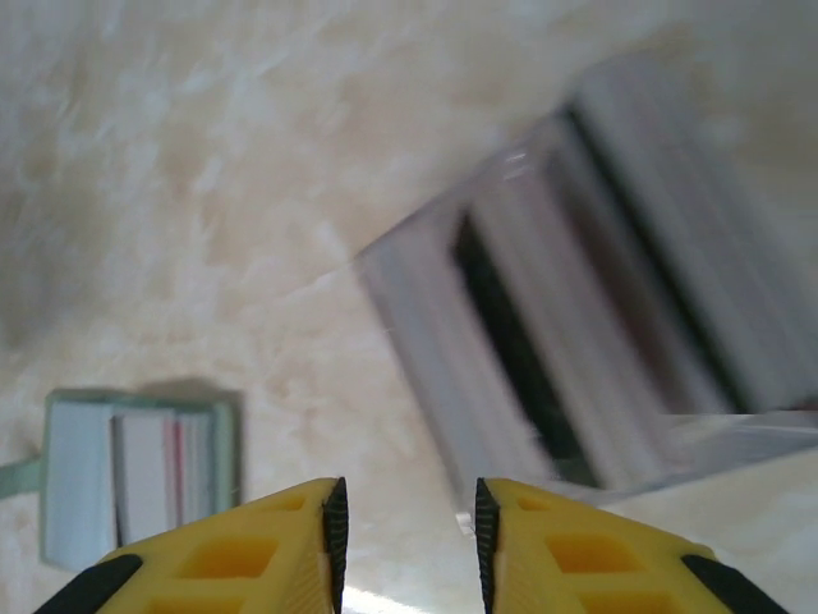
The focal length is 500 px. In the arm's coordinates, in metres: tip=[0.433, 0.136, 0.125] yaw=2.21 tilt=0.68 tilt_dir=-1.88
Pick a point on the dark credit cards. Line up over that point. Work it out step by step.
Dark credit cards: at (506, 326)
Going straight down, the gripper lands at: (493, 452)
Offset right in the image ≈ 0.005 m
Offset up in the image ≈ 0.036 m
Image right, in the arm's axes = (cos(yaw), sin(yaw)) = (cos(2.21), sin(2.21)) = (-0.597, 0.803)
Image up, in the arm's axes = (-sin(yaw), cos(yaw)) = (-0.803, -0.597)
Move = offset right × image right + offset up × image up = 0.005 × (-0.597, 0.803) + 0.036 × (-0.803, -0.597) = (-0.032, -0.017) m
New position = tip + move = (0.433, 0.136) + (-0.032, -0.017) = (0.401, 0.119) m
Length of the move = √((-0.032)² + (-0.017)²) = 0.036 m
Lined up before the move (within 0.02 m)? 0.036 ≥ 0.02, so no
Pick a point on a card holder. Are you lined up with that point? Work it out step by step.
Card holder: at (127, 473)
Going straight down, the gripper lands at: (493, 452)
Offset right in the image ≈ -0.211 m
Offset up in the image ≈ -0.034 m
Image right, in the arm's axes = (cos(yaw), sin(yaw)) = (cos(2.21), sin(2.21)) = (-0.597, 0.803)
Image up, in the arm's axes = (-sin(yaw), cos(yaw)) = (-0.803, -0.597)
Move = offset right × image right + offset up × image up = -0.211 × (-0.597, 0.803) + (-0.034) × (-0.803, -0.597) = (0.153, -0.149) m
New position = tip + move = (0.433, 0.136) + (0.153, -0.149) = (0.586, -0.013) m
Length of the move = √(0.153² + (-0.149)²) = 0.214 m
Lined up (within 0.02 m)? 0.214 ≥ 0.02, so no
